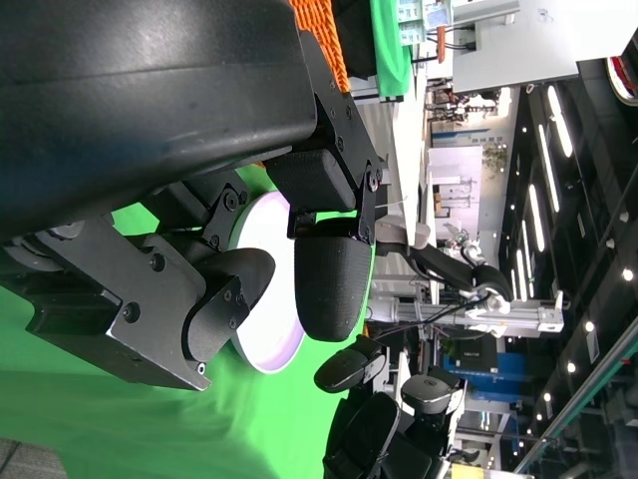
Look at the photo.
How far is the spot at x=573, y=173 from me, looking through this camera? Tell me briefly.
Maybe 4.96 meters.
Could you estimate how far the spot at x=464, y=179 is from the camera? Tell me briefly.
I'd say 5.18 meters.
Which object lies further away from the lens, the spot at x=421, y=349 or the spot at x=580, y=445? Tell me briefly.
That's the spot at x=580, y=445.
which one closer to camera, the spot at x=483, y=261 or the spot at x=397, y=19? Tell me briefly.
Going with the spot at x=397, y=19.
